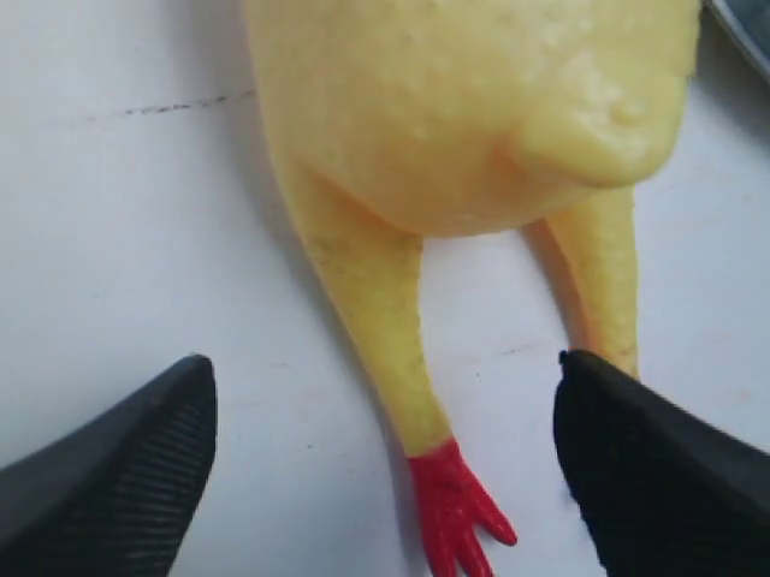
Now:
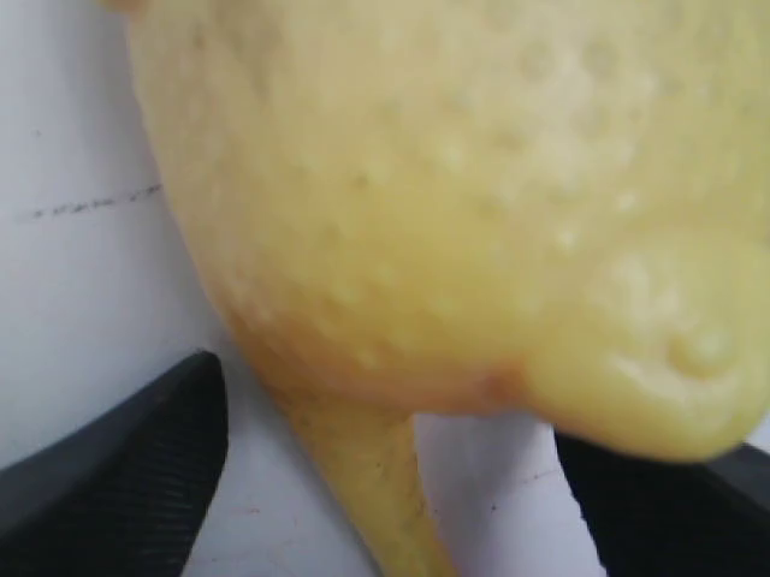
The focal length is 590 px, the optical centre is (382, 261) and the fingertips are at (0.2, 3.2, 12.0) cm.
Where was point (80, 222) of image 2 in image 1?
[166, 121]
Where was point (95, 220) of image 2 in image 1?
[180, 120]
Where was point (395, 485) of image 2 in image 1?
[403, 331]
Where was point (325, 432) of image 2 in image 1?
[354, 279]
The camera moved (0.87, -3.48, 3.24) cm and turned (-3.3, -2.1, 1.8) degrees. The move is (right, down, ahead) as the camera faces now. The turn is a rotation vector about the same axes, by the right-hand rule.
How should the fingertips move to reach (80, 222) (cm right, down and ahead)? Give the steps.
Same point in image 1: (166, 121)
Lens distortion: small
Without the rotation = (166, 121) rotated by (3.3, 2.1, -1.8) degrees = (182, 93)
Parallax in y = 93 − 222 = -129 px
Pixels from centre = 93 − 261 = -168 px
Depth = (focal length × move down − pixels from centre × move ahead) / parallax = (590 × (-3.48) − (-168) × 3.24) / (-129) = (-2053.2 − (-544.32)) / (-129) = -1508.88 / (-129) = 11.7 cm
Right of the camera = (x − centre x) × depth / focal length = (80 − 382) × 11.7 / 590 = -6.0 cm
Down from the camera = (y − centre y) × depth / focal length = (222 − 261) × 11.7 / 590 = -0.8 cm
From the fingertips = (right, down, depth) − fingertips = (-6.0, -0.8, 11.7) − (0.2, 3.2, 12.0) = (-6.2, -4.0, -0.3) cm
Is that point where the fingertips would close? no
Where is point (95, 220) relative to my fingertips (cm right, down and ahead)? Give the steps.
Same point in image 1: (180, 120)
Lens distortion: small
Without the rotation = (180, 120) rotated by (3.3, 2.1, -1.8) degrees = (196, 92)
Parallax in y = 92 − 220 = -128 px
Pixels from centre = 92 − 261 = -169 px
Depth = (focal length × move down − pixels from centre × move ahead) / parallax = (590 × (-3.48) − (-169) × 3.24) / (-128) = (-2053.2 − (-547.56)) / (-128) = -1505.64 / (-128) = 11.8 cm
Right of the camera = (x − centre x) × depth / focal length = (95 − 382) × 11.8 / 590 = -5.7 cm
Down from the camera = (y − centre y) × depth / focal length = (220 − 261) × 11.8 / 590 = -0.8 cm
From the fingertips = (right, down, depth) − fingertips = (-5.7, -0.8, 11.8) − (0.2, 3.2, 12.0) = (-5.9, -4.0, -0.2) cm
Is that point where the fingertips would close? no
